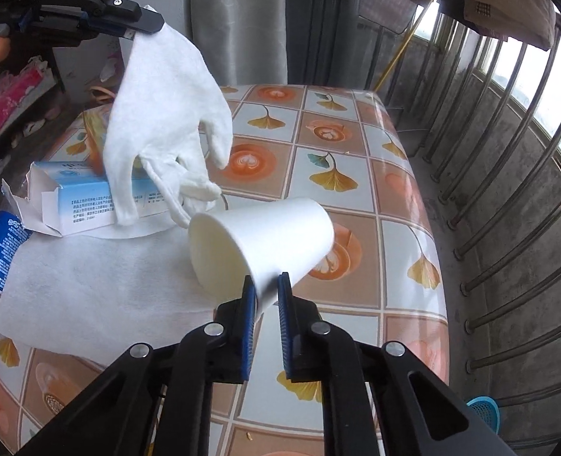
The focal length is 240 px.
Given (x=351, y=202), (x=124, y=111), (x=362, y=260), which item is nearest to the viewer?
(x=124, y=111)

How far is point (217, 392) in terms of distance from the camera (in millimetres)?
137

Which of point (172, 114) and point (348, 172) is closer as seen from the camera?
point (172, 114)

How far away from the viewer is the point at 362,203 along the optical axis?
0.807 feet

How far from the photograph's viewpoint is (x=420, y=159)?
1.144m

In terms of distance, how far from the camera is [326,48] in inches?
24.45

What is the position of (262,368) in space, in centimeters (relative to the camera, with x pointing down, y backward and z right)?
(9.8, -15.1, -1.1)

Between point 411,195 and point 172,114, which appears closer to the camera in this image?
point 172,114

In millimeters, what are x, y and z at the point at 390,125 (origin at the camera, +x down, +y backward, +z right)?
(-183, -382, 201)

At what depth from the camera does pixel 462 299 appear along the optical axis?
27.16 inches

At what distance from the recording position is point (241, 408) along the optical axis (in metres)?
0.132

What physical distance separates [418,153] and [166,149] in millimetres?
1370

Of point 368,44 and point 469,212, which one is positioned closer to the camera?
point 469,212

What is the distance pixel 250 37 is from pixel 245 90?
0.377m

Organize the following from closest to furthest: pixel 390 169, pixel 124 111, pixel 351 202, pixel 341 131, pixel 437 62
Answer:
pixel 124 111 < pixel 351 202 < pixel 390 169 < pixel 341 131 < pixel 437 62

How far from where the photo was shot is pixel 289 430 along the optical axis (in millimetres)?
124

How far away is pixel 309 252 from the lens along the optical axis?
0.147 metres

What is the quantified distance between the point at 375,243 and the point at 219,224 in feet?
0.516

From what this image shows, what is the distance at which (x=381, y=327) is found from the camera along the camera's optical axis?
17.0cm

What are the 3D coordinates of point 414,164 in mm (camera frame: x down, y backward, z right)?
(-326, -1110, 703)

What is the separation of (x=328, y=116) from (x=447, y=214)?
89.8 cm

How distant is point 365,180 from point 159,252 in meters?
0.229

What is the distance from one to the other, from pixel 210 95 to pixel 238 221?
11.2 centimetres
